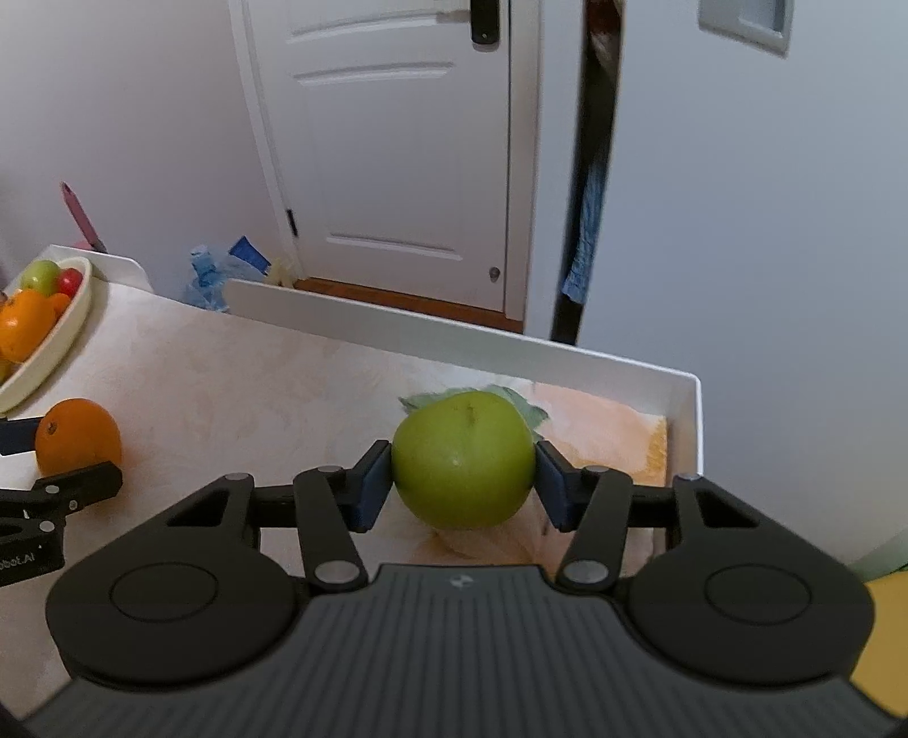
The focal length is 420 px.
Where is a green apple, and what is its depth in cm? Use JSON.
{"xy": [463, 460], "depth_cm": 11.4}
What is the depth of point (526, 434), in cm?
12.7
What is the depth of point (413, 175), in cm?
109.2
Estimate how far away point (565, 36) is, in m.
0.146
